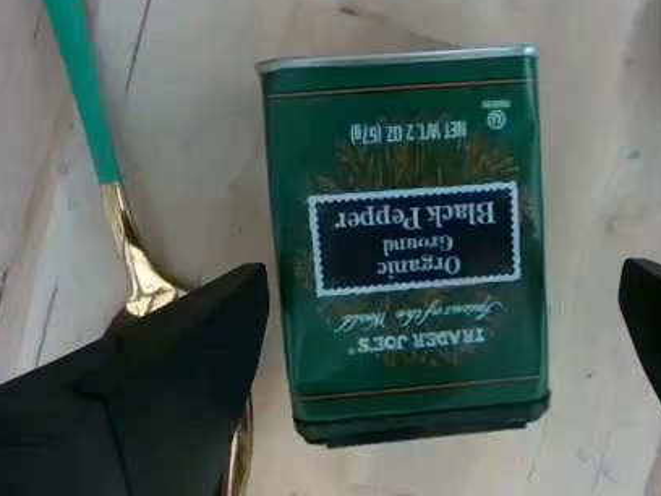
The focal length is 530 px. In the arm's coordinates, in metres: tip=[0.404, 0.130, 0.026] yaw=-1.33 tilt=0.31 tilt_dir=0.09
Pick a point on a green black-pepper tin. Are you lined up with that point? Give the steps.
Green black-pepper tin: at (407, 243)
Going straight down, the gripper lands at: (456, 289)
Offset right in the image ≈ -0.010 m
Offset up in the image ≈ 0.011 m
Image right, in the arm's axes = (cos(yaw), sin(yaw)) = (cos(-1.33), sin(-1.33)) = (0.238, -0.971)
Image up, in the arm's axes = (-sin(yaw), cos(yaw)) = (0.971, 0.238)
Move = offset right · image right + offset up · image up = -0.010 · (0.238, -0.971) + 0.011 · (0.971, 0.238) = (0.008, 0.012) m
New position = tip + move = (0.404, 0.130) + (0.008, 0.012) = (0.412, 0.142) m
Distance to move = √(0.008² + 0.012²) = 0.014 m
Lined up (within 0.02 m)? 0.014 < 0.02, so yes
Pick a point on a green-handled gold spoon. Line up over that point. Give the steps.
Green-handled gold spoon: at (70, 59)
Going straight down, the gripper lands at: (456, 289)
Offset right in the image ≈ -0.090 m
Offset up in the image ≈ 0.052 m
Image right, in the arm's axes = (cos(yaw), sin(yaw)) = (cos(-1.33), sin(-1.33)) = (0.238, -0.971)
Image up, in the arm's axes = (-sin(yaw), cos(yaw)) = (0.971, 0.238)
Move = offset right · image right + offset up · image up = -0.090 · (0.238, -0.971) + 0.052 · (0.971, 0.238) = (0.029, 0.100) m
New position = tip + move = (0.404, 0.130) + (0.029, 0.100) = (0.433, 0.230) m
Distance to move = √(0.029² + 0.100²) = 0.104 m
Already lined up (within 0.02 m)? 0.104 ≥ 0.02, so no
